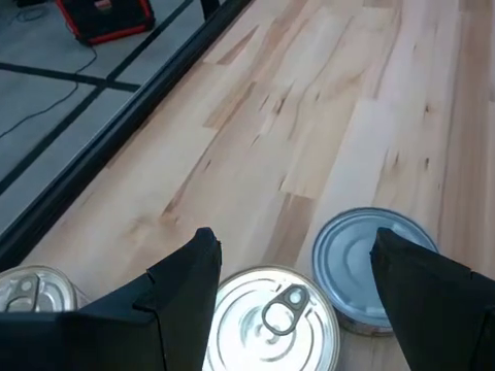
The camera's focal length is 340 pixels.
Question: Viewing this image upside down (turned, not mirrored), which side of the black frame rail seen at <17, 241> is the round can seen at <273, 326> on, left or right?
Answer: left

Question: Seen from the reverse side of a transparent slide of this photo, which side of the black frame rail seen at <17, 241> is the round can seen at <273, 326> on: left or right?
Answer: left

Question: Which of the black frame rail seen at <17, 241> or the round can seen at <273, 326> leaves more empty space between itself and the bottom of the image?
Answer: the black frame rail

Question: If a fog effect that thickens with distance were added to this image, which of the round can seen at <273, 326> or the black frame rail seen at <17, 241> would look more washed out?
Answer: the black frame rail

